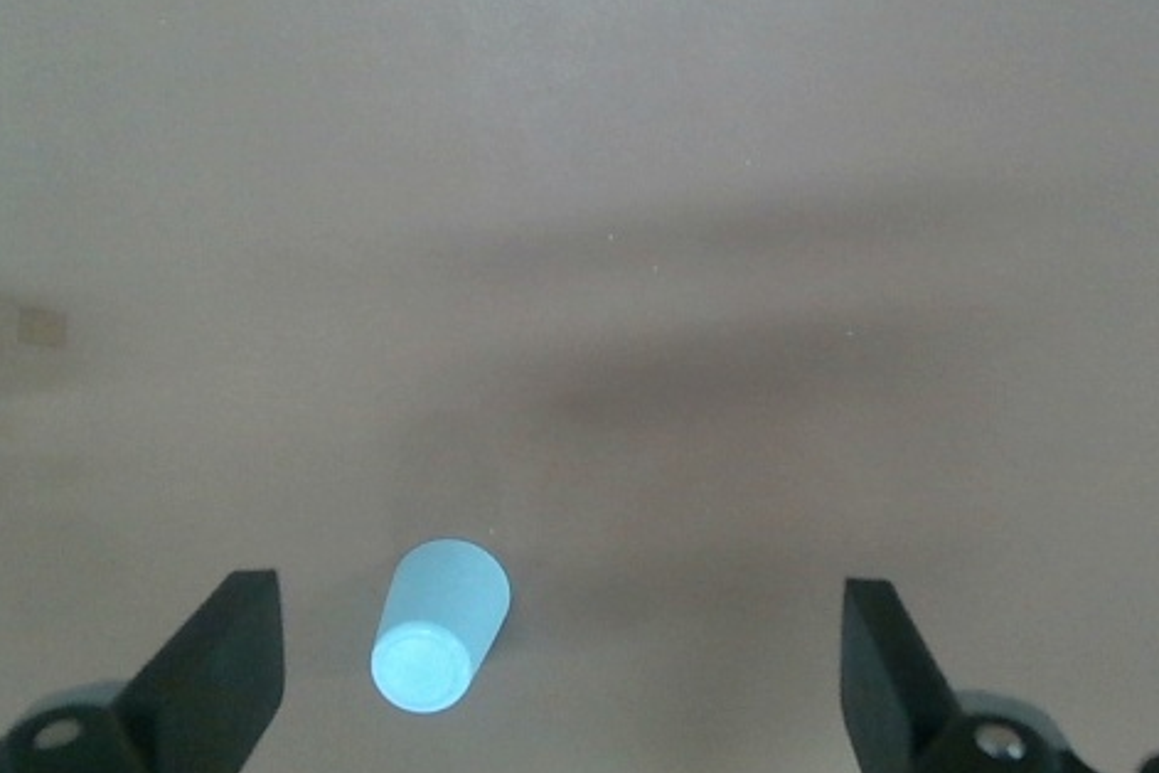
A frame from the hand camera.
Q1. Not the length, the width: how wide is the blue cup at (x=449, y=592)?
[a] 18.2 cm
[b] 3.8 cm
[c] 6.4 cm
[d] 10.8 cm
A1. [c] 6.4 cm

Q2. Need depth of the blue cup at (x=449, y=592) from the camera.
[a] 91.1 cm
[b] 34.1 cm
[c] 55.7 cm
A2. [c] 55.7 cm

